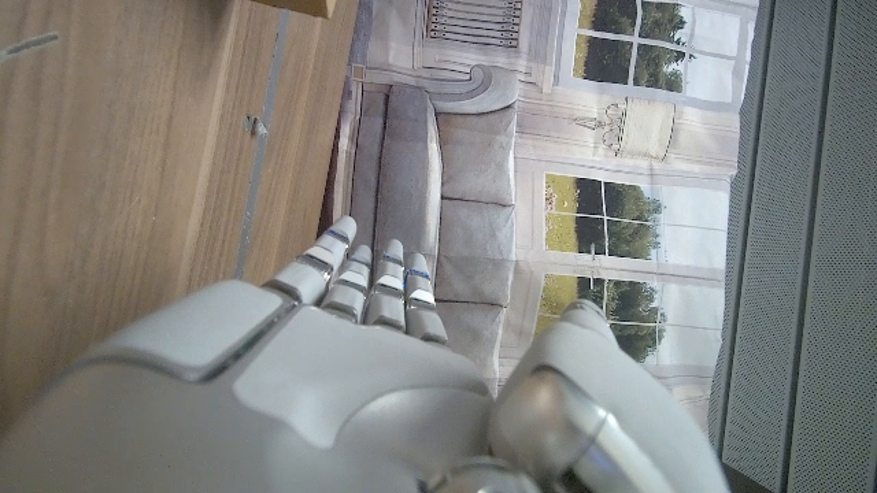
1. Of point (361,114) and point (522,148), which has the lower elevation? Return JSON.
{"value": "point (361,114)"}
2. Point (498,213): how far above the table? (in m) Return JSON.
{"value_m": 0.331}
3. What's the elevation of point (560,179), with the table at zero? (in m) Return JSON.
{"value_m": 0.449}
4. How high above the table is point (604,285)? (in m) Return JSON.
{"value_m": 0.560}
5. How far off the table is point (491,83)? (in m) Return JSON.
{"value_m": 0.279}
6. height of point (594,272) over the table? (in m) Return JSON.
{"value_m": 0.535}
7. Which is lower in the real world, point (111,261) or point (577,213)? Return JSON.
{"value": "point (111,261)"}
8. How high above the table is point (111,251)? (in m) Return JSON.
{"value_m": 0.000}
